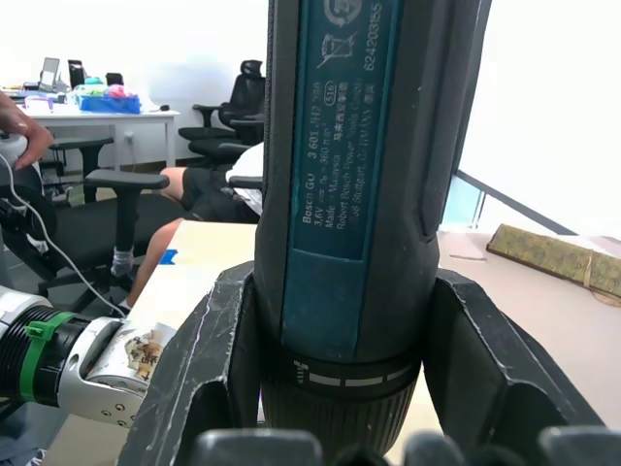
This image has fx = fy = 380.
Prompt: Need depth of the point at (359,47) from the camera. In cm, please.
Response: 5.7cm

Prompt: Estimate the camera's range to the point at (532,199). In cm, please.
Response: 106.5cm

Prompt: I want to know how far the point at (101,328) is from the camera. In cm, please.
Response: 23.1cm

Prompt: What's the range from the camera to the point at (192,351)? In cm, please.
Response: 6.1cm

Prompt: From this vantage point, how far off is the point at (416,96)? In cm, please.
Response: 5.8cm

Prompt: Find the depth of the point at (395,281). In cm, please.
Response: 6.6cm

Prompt: How far does the camera sit from the point at (296,175)? In cm, please.
Response: 6.3cm

